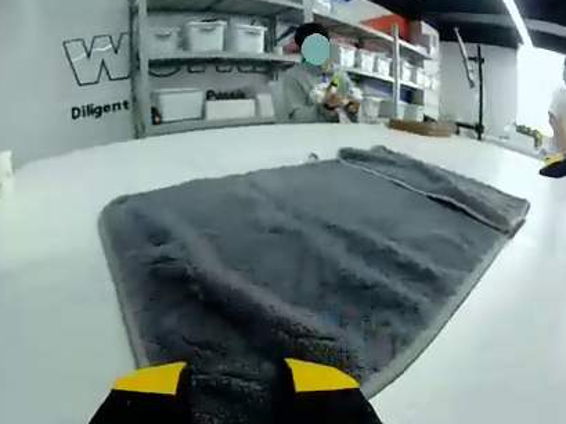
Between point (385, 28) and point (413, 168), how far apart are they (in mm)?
4772

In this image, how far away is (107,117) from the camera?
2.150 metres

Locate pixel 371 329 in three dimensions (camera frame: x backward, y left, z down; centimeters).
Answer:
(-14.0, -4.8, 5.9)

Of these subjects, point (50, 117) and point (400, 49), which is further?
point (400, 49)

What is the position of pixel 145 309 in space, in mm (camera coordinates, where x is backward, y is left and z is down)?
(-143, 75, 54)

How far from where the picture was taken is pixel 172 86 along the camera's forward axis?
2.429 meters

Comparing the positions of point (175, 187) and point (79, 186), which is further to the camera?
point (79, 186)

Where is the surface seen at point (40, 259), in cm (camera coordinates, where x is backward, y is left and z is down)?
(-18.8, 20.8, 3.8)

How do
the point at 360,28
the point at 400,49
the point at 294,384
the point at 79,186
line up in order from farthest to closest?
the point at 400,49 → the point at 360,28 → the point at 79,186 → the point at 294,384

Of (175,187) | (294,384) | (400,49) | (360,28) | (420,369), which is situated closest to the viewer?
(294,384)

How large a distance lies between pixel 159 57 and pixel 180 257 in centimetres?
211.3

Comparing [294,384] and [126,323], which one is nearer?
[294,384]

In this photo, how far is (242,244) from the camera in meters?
0.214

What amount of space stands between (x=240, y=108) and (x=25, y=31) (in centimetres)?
212.0

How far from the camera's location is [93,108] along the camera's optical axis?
2045 millimetres

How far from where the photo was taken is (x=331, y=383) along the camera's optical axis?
0.084 meters

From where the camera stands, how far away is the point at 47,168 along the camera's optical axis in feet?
1.880

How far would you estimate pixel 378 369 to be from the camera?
0.380 ft

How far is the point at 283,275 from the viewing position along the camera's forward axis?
0.181 m

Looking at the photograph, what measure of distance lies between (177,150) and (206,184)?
1.148 feet

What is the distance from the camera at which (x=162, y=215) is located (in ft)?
0.851

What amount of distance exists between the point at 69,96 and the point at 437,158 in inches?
103.20

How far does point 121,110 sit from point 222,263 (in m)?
2.619
